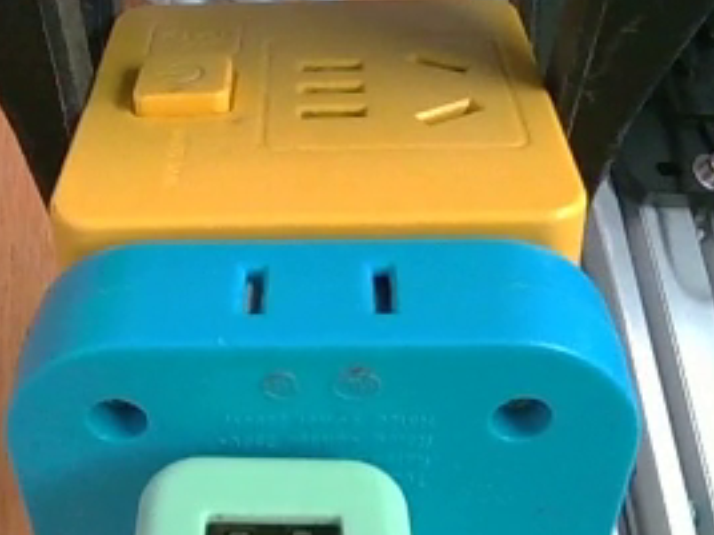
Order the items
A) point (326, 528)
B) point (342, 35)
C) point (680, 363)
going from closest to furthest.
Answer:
point (326, 528)
point (342, 35)
point (680, 363)

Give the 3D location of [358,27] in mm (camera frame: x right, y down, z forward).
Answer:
(0, -32, 143)

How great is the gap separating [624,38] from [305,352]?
0.059 m

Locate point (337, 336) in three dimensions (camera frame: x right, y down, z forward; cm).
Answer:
(-0.2, 0.6, 9.7)

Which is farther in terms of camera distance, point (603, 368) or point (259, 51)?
point (259, 51)

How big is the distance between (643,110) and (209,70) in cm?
30.6

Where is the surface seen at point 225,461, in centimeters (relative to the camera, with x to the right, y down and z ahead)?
(-1.3, 1.9, 10.1)

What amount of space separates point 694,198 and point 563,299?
12.39 inches

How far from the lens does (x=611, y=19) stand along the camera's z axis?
0.409 ft

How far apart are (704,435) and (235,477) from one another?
29.3cm

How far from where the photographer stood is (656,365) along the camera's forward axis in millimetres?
369

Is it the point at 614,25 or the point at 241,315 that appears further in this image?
the point at 614,25

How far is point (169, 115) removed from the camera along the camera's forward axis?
125 mm

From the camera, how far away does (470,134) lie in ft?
0.401

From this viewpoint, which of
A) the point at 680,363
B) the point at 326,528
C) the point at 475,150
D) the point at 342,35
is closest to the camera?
the point at 326,528

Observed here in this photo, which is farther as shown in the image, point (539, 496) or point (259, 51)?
point (259, 51)

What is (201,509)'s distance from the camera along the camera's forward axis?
3.77 inches

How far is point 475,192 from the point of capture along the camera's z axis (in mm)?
113

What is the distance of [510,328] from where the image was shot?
0.099 meters

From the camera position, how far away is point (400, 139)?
121 millimetres

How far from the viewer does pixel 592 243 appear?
38.7cm

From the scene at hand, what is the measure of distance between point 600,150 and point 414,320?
0.051 metres
